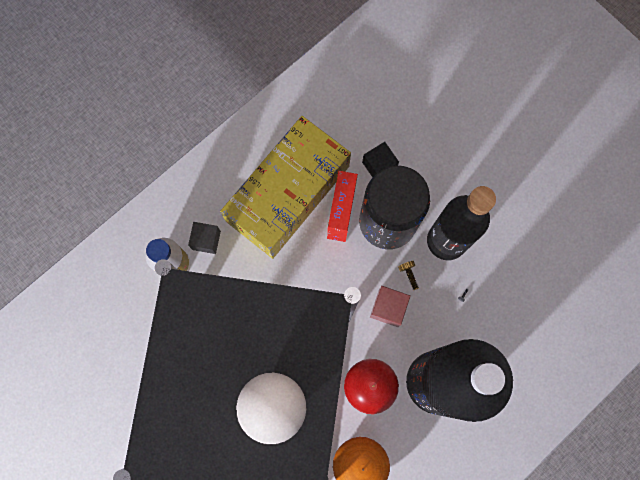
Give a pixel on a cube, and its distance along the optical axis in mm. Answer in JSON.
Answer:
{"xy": [390, 306], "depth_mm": 976}

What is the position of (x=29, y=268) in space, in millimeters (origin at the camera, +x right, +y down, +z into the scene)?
(-759, 74, 1858)

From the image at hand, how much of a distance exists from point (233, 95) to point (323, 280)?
3.498ft

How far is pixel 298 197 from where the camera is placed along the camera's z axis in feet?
3.22

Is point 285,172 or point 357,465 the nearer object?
point 357,465

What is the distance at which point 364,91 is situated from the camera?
1.09 meters

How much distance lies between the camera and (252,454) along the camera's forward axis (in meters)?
0.74

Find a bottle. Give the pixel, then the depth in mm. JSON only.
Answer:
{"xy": [168, 253], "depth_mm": 922}

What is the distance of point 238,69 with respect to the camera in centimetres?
197.4

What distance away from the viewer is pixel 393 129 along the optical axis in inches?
42.27

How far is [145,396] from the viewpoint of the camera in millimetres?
753

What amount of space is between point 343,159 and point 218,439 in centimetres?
43.0

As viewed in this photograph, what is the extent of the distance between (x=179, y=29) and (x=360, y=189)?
1169mm

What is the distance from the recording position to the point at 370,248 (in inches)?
40.78

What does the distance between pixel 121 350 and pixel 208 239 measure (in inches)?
7.86

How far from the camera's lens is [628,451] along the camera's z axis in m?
1.76

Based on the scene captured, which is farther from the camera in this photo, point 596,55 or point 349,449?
point 596,55

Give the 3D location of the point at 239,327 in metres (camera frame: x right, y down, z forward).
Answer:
(-0.087, 0.094, 0.768)

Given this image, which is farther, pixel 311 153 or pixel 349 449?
pixel 311 153
